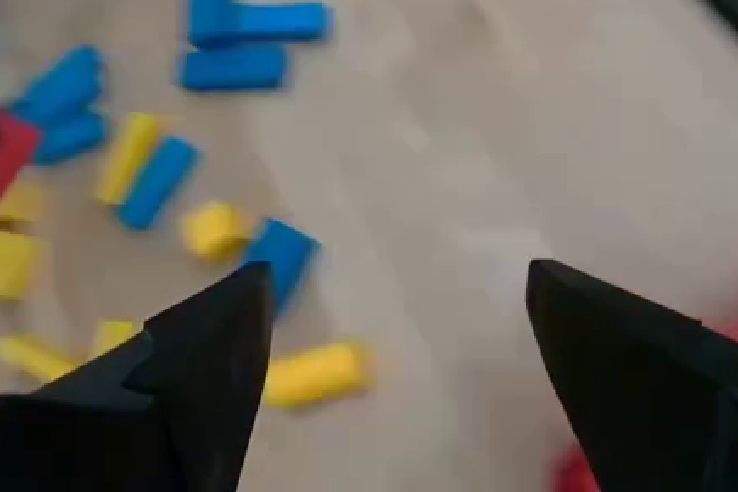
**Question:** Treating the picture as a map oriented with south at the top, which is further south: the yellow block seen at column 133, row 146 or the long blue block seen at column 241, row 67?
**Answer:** the long blue block

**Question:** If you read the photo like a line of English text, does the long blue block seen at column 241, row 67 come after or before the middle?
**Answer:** before

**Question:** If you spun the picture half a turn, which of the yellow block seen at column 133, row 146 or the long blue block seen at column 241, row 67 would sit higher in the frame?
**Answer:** the yellow block

